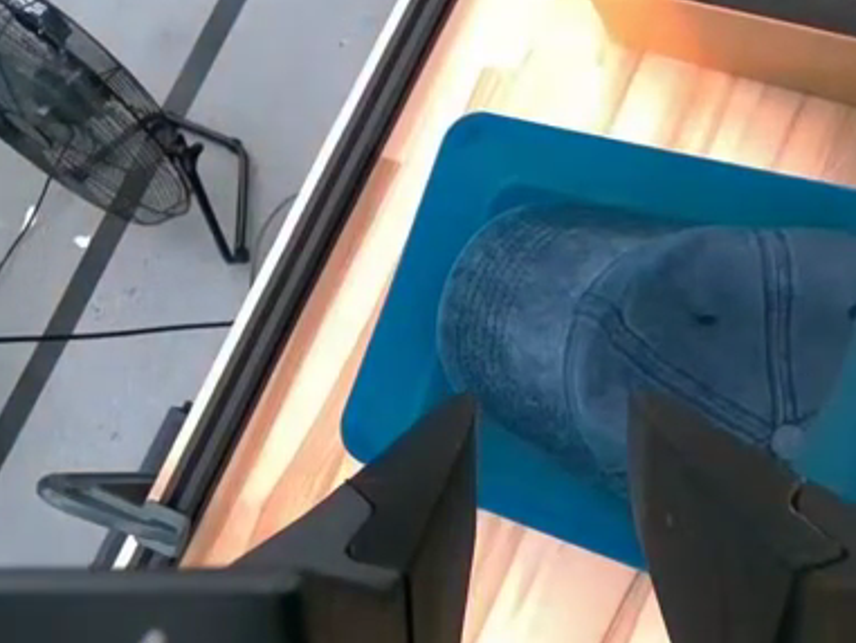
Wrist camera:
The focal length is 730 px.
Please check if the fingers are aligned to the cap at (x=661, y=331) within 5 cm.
no
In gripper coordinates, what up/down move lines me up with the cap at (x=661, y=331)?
down 5.5 cm
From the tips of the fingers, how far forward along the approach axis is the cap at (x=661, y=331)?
17.4 cm
